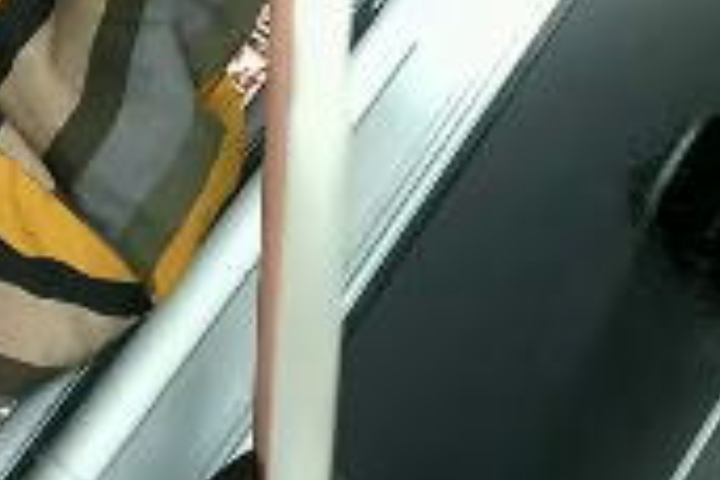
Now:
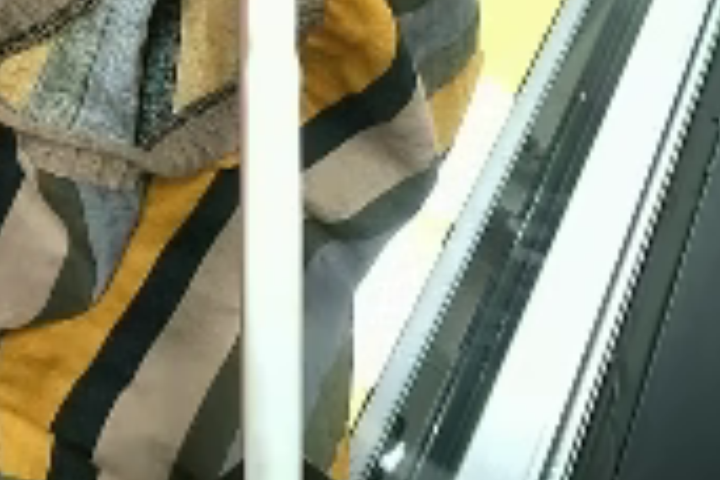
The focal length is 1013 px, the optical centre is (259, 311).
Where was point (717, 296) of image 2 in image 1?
out of view
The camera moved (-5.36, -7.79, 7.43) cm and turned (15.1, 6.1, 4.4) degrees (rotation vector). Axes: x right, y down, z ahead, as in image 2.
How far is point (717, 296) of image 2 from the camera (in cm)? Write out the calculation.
Same point in image 1: out of view, so can't triangulate
Depth ≈ 40.4 cm
